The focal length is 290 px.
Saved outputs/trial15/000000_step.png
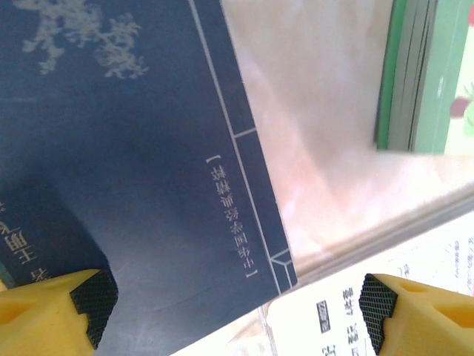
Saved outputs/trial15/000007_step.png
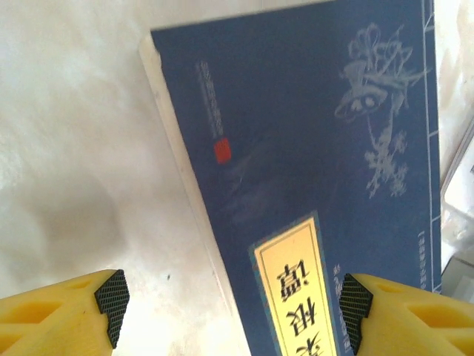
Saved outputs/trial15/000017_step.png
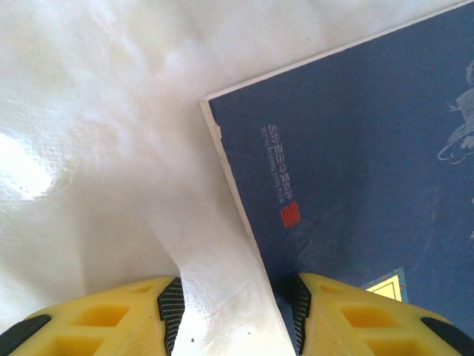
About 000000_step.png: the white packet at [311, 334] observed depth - 14.0 cm
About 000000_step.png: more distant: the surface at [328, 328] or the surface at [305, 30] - The surface at [328, 328]
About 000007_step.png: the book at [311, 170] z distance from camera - 11.6 cm
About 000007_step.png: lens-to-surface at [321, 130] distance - 11.5 cm
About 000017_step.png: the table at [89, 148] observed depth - 7.2 cm
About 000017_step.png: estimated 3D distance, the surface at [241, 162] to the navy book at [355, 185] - 3.3 cm
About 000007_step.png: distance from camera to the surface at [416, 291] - 7.7 cm
